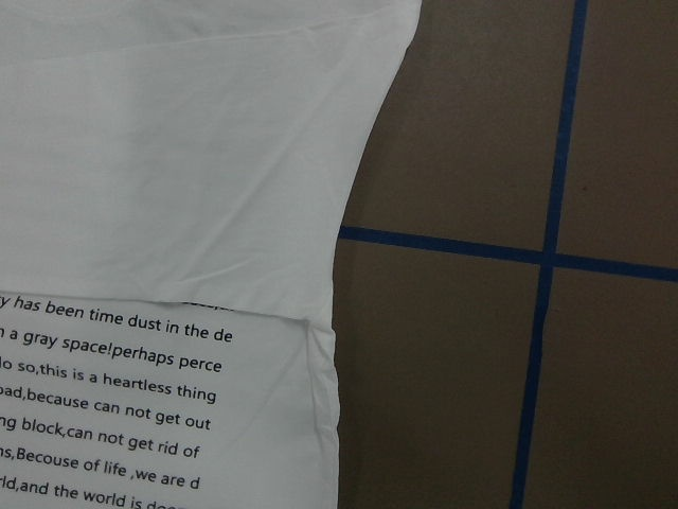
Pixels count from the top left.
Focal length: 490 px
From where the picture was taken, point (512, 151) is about 37.4 cm away.
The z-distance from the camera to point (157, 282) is 36.4 cm.
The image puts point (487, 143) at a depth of 37.4 cm.
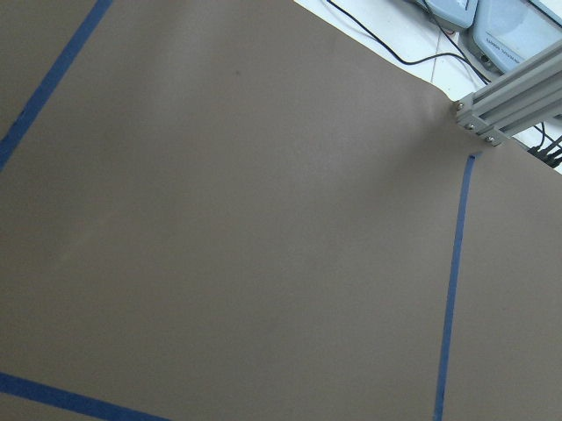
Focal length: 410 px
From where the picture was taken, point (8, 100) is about 28.3 cm away.
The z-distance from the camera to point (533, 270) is 46.4 cm.
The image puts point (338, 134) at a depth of 39.8 cm.
